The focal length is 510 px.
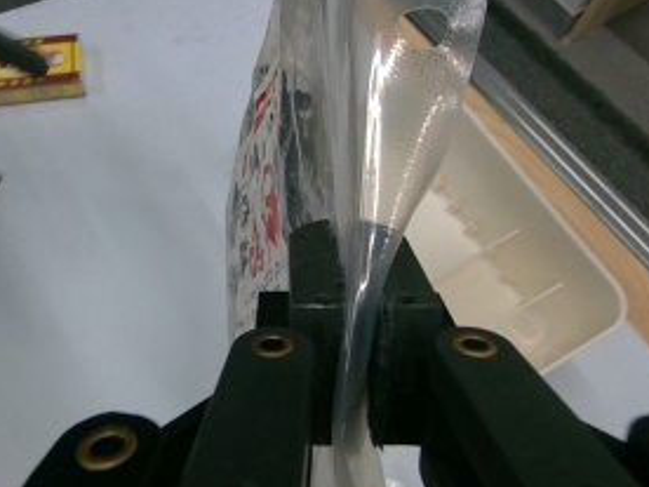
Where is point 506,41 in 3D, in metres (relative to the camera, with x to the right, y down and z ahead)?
(0.504, -0.563, 1.429)

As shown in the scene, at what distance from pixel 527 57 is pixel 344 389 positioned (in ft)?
5.021

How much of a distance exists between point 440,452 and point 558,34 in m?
1.645

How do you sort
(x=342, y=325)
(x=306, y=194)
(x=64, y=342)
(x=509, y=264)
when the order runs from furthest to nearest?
(x=509, y=264) > (x=64, y=342) > (x=306, y=194) > (x=342, y=325)

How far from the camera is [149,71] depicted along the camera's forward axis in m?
0.490

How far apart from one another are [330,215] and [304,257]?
0.013m

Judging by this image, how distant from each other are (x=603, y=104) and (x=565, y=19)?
270 mm

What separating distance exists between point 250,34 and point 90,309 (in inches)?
12.58

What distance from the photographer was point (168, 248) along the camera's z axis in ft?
1.367

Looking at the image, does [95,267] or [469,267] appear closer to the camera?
[95,267]

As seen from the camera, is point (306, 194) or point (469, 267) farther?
point (469, 267)

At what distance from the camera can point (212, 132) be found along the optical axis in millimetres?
469

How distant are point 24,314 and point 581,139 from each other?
1.313 meters

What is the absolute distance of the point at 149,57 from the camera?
0.498 m

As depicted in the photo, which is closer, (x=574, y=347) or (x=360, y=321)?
(x=360, y=321)

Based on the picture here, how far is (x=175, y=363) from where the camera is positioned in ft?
1.247

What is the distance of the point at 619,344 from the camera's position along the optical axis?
42.7 centimetres

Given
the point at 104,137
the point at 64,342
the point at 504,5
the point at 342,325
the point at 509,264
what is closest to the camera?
the point at 342,325

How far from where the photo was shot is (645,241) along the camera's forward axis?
1.200m

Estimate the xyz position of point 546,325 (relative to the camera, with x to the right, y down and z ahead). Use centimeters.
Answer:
(17.3, 6.4, 41.0)

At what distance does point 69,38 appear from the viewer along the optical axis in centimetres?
46.8

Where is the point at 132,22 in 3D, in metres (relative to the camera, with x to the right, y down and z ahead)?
(-0.200, -0.231, 0.515)

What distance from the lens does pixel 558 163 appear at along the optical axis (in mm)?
1263
